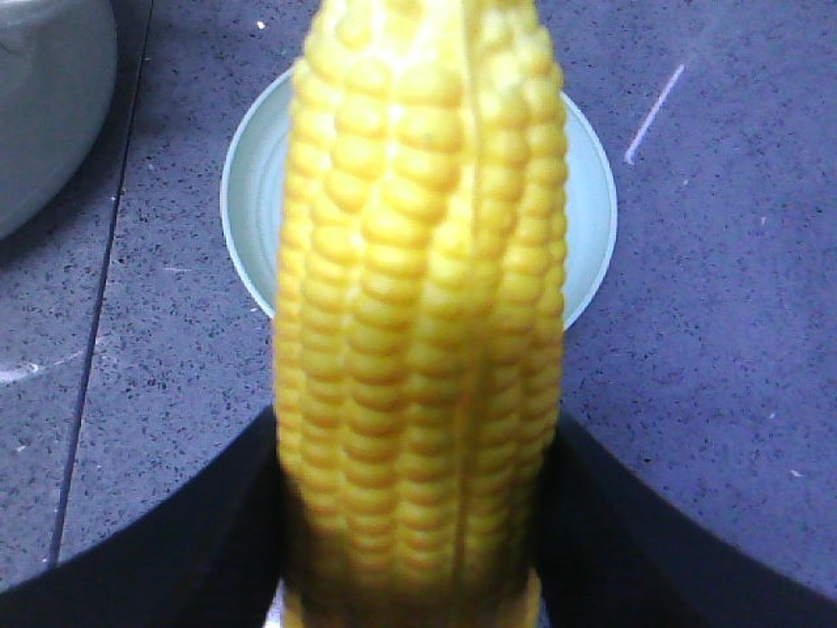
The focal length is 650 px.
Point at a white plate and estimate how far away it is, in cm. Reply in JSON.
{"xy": [254, 169], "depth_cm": 33.0}
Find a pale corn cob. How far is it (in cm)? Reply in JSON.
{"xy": [420, 306], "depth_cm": 8.3}
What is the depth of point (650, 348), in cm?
33.2
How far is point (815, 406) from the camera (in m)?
0.328
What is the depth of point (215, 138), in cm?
35.2
